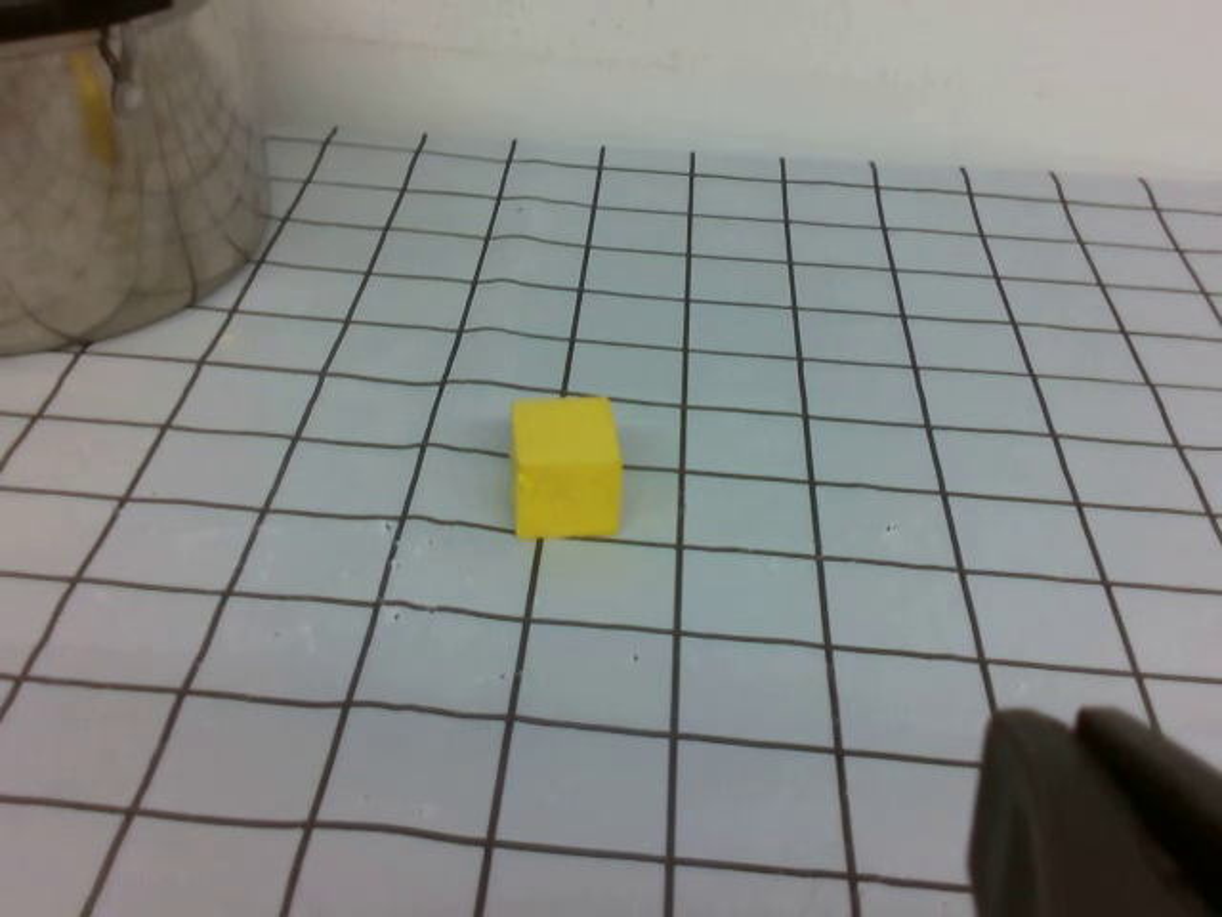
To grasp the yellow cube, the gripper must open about 4 cm.
